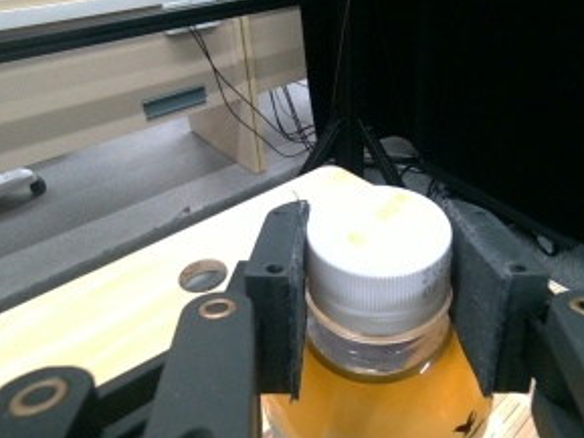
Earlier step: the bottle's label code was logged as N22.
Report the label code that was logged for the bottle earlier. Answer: The logged label code was N22.
How far apart, point to point, are the white screw cap near column 378, row 247 and pixel column 542, row 404? Give it in metres. Answer: 0.04
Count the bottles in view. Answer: There is one bottle.
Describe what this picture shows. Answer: A black robotic gripper is positioned around the white cap of a bottle of amber liquid at a light wooden table, with office furniture, cables and a dark backdrop behind it.
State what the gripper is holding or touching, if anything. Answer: The gripper has its jaws around the white cap of a clear bottle.
